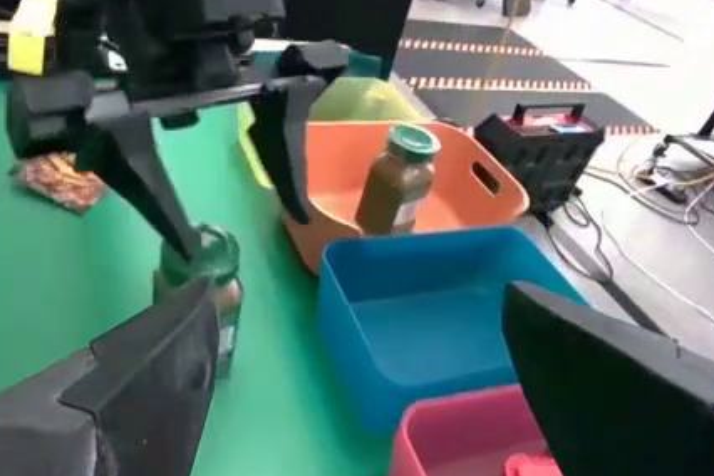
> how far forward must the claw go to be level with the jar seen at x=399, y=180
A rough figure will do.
About 34 cm along the axis.
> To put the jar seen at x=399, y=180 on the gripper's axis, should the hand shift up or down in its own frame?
Go down.
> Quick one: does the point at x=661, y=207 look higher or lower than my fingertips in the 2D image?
In the 2D image, the point at x=661, y=207 appears higher than the fingertips.
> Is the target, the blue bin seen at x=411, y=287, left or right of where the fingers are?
Easy: right.
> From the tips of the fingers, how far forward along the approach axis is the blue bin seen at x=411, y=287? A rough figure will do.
31 cm or so.
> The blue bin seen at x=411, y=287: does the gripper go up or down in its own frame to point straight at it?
Shift down.
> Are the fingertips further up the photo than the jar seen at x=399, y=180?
No.
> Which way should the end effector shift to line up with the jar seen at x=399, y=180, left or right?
Right, that's it.
